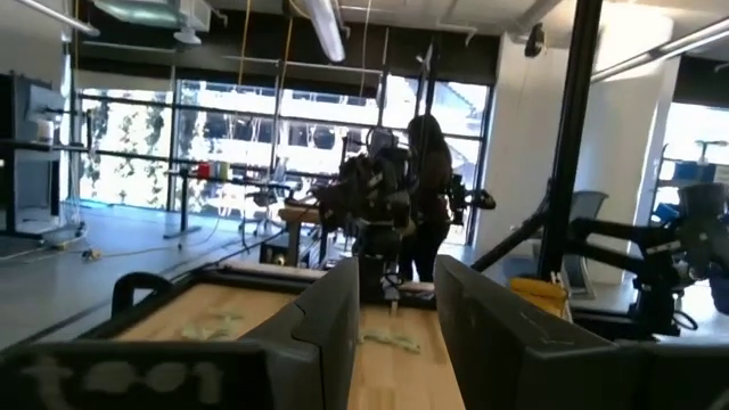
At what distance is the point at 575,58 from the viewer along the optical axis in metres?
0.75

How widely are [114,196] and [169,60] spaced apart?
1846 millimetres

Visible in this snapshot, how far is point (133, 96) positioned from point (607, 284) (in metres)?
5.86

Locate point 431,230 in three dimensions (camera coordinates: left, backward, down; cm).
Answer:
(-38.6, -222.8, 13.2)

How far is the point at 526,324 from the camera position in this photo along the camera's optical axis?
0.07 m

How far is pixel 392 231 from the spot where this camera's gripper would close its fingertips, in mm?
633

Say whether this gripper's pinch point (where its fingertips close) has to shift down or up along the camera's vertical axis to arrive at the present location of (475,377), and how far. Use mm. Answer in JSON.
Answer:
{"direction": "down", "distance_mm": 17}

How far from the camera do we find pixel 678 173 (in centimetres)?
387.2

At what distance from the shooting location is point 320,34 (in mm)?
4175

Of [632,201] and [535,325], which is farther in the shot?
[632,201]

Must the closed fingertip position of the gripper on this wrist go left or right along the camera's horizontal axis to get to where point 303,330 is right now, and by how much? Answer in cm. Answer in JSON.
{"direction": "left", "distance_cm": 2.1}

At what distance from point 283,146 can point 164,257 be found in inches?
75.90

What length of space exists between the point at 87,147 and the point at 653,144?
6287 mm

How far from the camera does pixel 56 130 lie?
3.70 m

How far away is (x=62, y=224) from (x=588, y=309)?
15.094 feet

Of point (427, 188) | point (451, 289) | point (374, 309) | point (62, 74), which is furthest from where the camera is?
point (62, 74)

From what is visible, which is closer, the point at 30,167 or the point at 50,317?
the point at 50,317

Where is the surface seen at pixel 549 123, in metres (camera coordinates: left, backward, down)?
(-2.117, -4.257, -0.989)

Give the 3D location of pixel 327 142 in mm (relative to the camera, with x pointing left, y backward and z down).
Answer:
(501, -4675, -833)

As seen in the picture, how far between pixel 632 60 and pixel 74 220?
591.7cm

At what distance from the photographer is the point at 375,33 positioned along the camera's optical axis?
185.51 inches

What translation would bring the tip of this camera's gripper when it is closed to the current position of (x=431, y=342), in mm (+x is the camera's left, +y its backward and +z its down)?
(-97, -507, 205)

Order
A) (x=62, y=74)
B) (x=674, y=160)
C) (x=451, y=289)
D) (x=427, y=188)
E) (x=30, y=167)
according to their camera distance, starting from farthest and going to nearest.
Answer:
(x=62, y=74) > (x=674, y=160) > (x=30, y=167) > (x=427, y=188) > (x=451, y=289)

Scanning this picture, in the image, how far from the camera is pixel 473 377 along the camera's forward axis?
0.259 feet

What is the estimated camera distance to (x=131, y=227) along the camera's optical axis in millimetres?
4259

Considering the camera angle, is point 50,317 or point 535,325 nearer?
point 535,325

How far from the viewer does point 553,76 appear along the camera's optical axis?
14.097 feet
